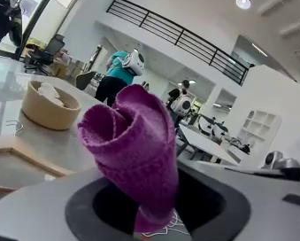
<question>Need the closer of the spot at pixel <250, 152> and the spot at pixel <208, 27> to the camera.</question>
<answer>The spot at pixel <250, 152>.</answer>
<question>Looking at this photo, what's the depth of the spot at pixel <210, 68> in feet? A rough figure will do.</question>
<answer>Approximately 14 feet.</answer>
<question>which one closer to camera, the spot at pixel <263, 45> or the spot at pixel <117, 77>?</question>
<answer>The spot at pixel <117, 77>.</answer>
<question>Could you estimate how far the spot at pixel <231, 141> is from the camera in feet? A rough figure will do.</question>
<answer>Approximately 10 feet.</answer>
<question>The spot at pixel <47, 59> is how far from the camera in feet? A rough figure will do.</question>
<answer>Approximately 8 feet.</answer>
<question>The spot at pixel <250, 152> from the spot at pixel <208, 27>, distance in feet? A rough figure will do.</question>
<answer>Approximately 15 feet.</answer>
